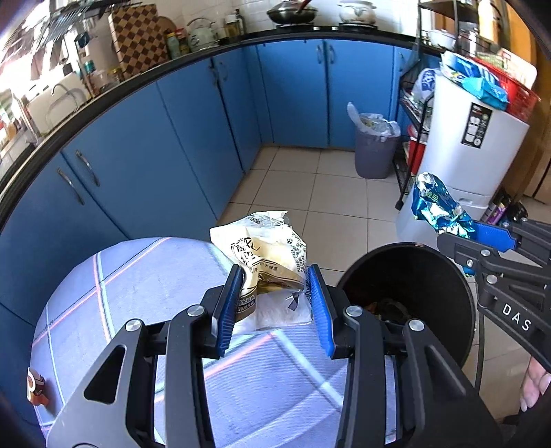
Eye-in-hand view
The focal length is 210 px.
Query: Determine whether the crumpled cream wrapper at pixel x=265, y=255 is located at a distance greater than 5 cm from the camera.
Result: yes
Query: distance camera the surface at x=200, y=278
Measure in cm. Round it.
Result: Its depth is about 20 cm.
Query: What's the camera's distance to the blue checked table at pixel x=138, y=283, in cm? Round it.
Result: Roughly 20 cm.
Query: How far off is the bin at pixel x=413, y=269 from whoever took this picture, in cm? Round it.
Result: Somewhere near 28 cm.
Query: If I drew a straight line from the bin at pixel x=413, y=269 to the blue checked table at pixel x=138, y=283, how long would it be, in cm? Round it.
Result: ~39 cm
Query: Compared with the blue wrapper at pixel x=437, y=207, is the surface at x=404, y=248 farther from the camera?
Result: yes
